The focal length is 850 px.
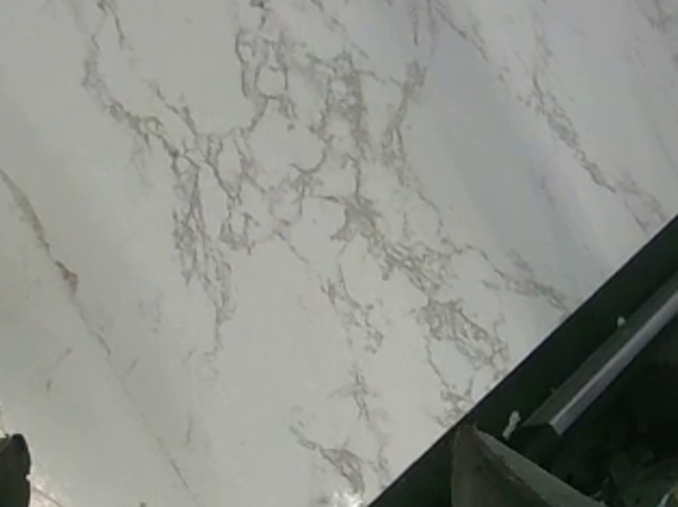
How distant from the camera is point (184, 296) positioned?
35.2 centimetres

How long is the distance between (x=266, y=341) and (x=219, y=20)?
14.9 centimetres

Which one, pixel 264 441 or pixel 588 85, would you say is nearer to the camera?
pixel 264 441

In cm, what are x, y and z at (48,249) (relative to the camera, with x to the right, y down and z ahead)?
(-11.2, -0.2, 32.1)

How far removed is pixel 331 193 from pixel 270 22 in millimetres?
86

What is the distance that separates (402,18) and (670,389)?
0.814 feet

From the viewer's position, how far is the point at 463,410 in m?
0.43

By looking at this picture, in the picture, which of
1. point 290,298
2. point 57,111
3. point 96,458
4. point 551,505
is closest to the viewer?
point 551,505

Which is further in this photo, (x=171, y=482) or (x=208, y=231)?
(x=208, y=231)

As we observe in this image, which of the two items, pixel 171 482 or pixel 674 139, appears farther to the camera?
pixel 674 139

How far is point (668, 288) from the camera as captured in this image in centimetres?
57.1

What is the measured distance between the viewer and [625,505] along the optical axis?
0.47m

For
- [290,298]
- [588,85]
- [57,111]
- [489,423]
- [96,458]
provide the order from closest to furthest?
[96,458], [57,111], [290,298], [489,423], [588,85]

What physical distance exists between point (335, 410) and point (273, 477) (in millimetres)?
46

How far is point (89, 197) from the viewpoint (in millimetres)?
336

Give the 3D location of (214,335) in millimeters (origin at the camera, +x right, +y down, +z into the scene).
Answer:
(-53, 35, 356)

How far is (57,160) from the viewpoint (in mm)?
331

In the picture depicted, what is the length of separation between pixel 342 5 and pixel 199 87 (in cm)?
10.3

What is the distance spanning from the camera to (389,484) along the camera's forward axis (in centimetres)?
39.3

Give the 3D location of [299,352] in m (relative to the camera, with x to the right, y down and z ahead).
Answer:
(-0.018, 0.045, 0.380)

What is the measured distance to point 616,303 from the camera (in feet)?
1.76

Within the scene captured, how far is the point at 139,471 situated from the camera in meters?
0.32
